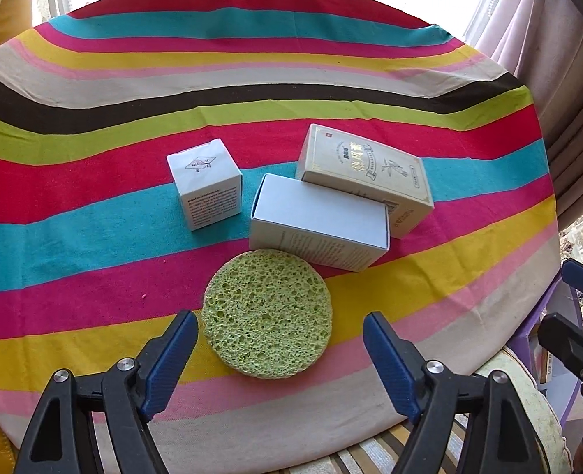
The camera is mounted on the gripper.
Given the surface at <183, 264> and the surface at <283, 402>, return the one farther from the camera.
The surface at <183, 264>.
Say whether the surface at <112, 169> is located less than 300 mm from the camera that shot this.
Yes.
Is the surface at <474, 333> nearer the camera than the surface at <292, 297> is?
No.
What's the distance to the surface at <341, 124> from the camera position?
263 mm.
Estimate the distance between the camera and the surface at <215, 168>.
148 mm.
